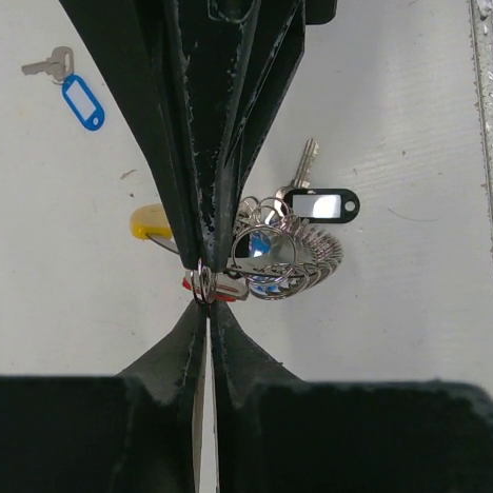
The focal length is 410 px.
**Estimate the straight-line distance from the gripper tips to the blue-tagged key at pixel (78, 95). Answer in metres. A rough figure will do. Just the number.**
0.25

